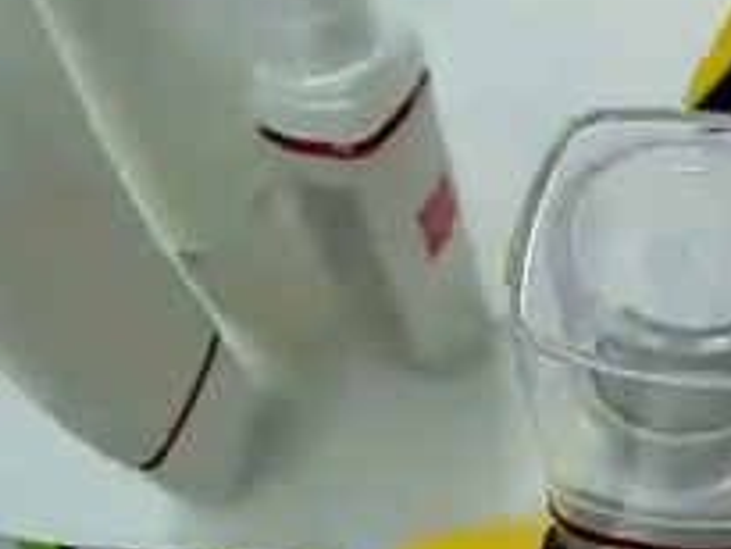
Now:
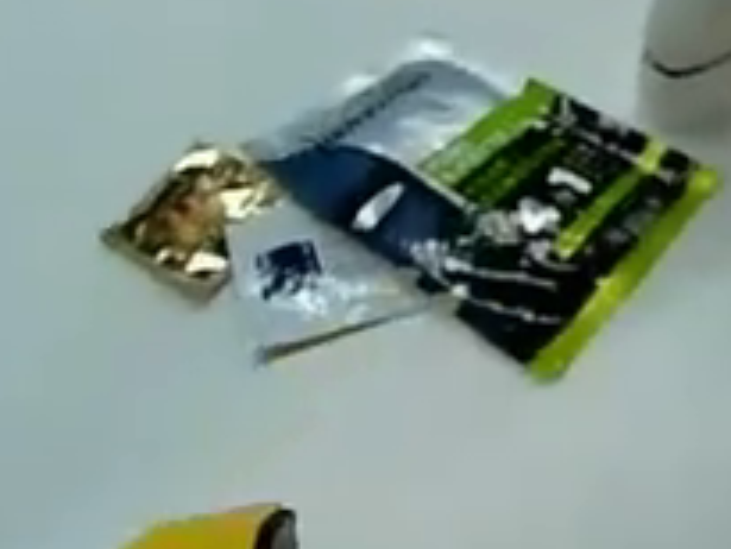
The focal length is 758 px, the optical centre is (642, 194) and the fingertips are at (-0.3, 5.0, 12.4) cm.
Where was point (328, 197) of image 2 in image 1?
out of view
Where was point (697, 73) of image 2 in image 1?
[183, 421]
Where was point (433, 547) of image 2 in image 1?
out of view
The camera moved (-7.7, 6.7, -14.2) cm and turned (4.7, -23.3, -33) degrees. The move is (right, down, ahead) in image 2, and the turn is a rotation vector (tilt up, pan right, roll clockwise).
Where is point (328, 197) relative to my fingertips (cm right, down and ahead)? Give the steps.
Same point in image 1: out of view, so can't triangulate
Estimated depth ≈ 26.8 cm
Right of the camera ≈ -11.9 cm
Down from the camera ≈ 0.1 cm
From the fingertips = (right, down, depth) - fingertips = (-11.9, 0.1, 26.8) - (-0.3, 5.0, 12.4) = (-11.6, -4.9, 14.4) cm
Between the fingers? no
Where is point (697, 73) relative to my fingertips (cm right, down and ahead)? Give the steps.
Same point in image 1: (183, 421)
Lens distortion: too large to triangulate
Estimated depth ≈ 30.7 cm
Right of the camera = (x - centre x) × depth / focal length = (697 - 642) × 30.7 / 758 = 2.2 cm
Down from the camera = (y - centre y) × depth / focal length = (73 - 194) × 30.7 / 758 = -4.9 cm
From the fingertips = (right, down, depth) - fingertips = (2.2, -4.9, 30.7) - (-0.3, 5.0, 12.4) = (2.5, -9.9, 18.3) cm
Between the fingers? no
